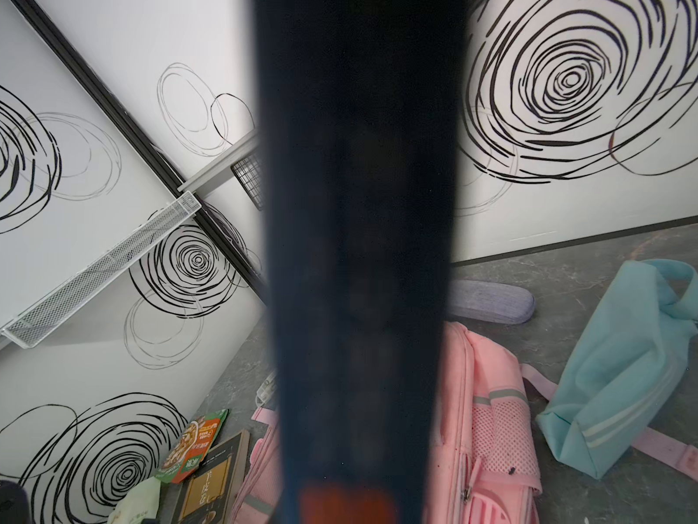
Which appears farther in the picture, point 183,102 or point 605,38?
point 183,102

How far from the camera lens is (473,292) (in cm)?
49.5

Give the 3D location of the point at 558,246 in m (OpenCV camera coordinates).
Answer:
(0.387, -0.028, 0.553)

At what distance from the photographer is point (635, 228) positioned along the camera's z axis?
49.2cm

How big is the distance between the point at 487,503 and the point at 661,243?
0.428 m

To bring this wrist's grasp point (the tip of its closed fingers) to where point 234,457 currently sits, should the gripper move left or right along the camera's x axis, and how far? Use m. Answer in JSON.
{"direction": "left", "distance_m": 0.205}

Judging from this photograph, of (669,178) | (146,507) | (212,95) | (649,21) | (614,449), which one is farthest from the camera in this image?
(212,95)

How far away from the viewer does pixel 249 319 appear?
3.179 feet

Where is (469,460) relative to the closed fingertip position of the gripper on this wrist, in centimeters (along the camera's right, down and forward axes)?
(13.2, 14.9, 22.4)

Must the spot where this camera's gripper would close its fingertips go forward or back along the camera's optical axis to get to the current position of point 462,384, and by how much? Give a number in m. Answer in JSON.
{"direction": "forward", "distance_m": 0.279}

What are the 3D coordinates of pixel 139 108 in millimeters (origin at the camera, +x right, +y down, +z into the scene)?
(-547, -376, 744)

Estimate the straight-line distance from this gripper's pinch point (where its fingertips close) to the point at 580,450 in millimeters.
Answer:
299

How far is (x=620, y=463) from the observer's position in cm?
29.3

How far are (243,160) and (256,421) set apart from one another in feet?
1.777

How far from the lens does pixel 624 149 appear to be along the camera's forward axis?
17.64 inches

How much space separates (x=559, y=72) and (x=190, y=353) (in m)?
0.972

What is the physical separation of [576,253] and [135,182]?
1.013 metres

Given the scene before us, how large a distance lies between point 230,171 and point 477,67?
616 mm

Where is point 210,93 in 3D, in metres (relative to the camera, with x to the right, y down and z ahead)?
(-0.311, -0.354, 0.645)

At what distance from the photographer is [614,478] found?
287mm

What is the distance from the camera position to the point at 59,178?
649 millimetres

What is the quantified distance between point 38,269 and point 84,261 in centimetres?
7.8

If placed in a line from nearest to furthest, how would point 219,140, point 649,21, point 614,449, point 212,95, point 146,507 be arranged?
point 146,507
point 614,449
point 649,21
point 212,95
point 219,140

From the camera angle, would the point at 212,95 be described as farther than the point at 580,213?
Yes

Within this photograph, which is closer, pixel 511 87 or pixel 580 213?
pixel 511 87

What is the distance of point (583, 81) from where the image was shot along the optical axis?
16.59 inches

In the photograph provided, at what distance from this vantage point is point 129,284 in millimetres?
725
